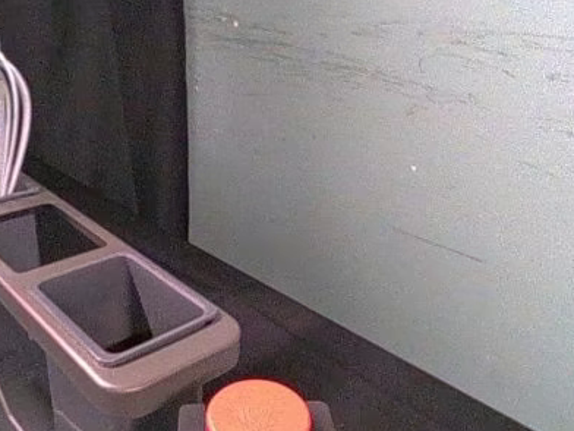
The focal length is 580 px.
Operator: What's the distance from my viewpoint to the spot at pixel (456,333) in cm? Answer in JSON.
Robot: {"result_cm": 78.7}
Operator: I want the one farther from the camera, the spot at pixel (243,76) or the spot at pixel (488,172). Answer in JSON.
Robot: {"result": "spot at pixel (243,76)"}
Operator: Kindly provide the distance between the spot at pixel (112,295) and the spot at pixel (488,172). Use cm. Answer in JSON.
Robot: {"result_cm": 54.4}
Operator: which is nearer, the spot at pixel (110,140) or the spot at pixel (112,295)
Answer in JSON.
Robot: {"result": "spot at pixel (112,295)"}
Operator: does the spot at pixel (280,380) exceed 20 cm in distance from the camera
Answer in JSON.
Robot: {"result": true}
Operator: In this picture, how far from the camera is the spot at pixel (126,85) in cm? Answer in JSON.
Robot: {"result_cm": 94.2}
